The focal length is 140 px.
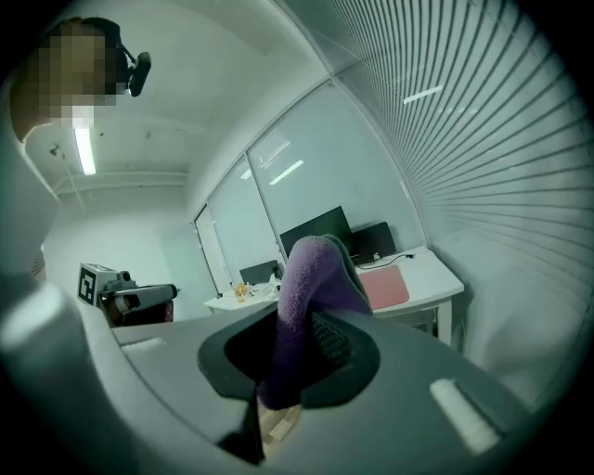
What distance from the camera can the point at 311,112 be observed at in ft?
3.64

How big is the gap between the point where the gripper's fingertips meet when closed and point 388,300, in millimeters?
606

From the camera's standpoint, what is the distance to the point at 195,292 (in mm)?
2593

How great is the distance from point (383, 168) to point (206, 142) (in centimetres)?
289.4

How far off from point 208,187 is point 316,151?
2055 mm

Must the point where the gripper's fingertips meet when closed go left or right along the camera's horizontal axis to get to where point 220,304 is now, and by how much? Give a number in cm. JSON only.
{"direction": "left", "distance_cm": 86.3}

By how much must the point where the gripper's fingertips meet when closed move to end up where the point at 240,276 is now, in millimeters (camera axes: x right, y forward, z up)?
(-845, 1980, -601)

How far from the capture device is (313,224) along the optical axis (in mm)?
1119

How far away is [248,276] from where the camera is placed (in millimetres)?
1971

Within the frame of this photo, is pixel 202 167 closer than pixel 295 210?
No

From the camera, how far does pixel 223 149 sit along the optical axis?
185.6 cm

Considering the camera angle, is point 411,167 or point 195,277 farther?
point 195,277

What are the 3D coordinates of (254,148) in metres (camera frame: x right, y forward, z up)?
(-0.500, 1.556, 1.059)

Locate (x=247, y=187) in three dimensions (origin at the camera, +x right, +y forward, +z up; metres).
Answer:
(-0.615, 1.714, 0.599)

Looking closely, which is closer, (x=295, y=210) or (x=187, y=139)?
(x=295, y=210)

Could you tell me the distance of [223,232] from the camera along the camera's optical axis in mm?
2209

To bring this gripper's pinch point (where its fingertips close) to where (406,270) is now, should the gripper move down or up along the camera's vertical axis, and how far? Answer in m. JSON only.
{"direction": "down", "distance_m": 0.147}

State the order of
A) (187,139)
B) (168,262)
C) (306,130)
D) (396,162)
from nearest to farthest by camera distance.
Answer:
1. (396,162)
2. (306,130)
3. (187,139)
4. (168,262)

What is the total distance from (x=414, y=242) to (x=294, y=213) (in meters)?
1.08

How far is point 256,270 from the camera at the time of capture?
1.82 m

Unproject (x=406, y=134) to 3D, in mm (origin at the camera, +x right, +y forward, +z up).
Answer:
(577, 528, 523)

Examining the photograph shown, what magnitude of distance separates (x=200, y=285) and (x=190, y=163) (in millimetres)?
2772

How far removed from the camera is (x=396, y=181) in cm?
88.3

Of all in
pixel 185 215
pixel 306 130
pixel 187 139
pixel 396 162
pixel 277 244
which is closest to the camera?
pixel 396 162

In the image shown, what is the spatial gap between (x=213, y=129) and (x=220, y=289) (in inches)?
127.16

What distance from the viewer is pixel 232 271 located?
2262 mm

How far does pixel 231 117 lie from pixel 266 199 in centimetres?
152.3
